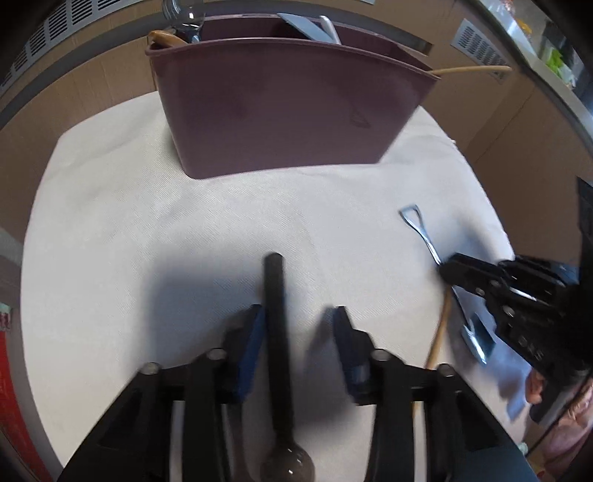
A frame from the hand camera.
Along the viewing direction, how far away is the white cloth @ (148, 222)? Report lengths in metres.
Depth: 0.133 m.

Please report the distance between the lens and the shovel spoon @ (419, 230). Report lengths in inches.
The camera is 6.7 in from the shovel spoon @ (419, 230).

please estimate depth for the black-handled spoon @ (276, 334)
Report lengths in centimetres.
Approximately 11.7 cm.

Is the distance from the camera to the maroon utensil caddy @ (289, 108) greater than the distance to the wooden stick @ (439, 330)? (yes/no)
No.

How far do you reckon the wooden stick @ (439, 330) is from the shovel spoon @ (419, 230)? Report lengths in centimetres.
Best guess: 8.2 cm.

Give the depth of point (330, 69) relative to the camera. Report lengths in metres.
Its depth is about 0.091 m.

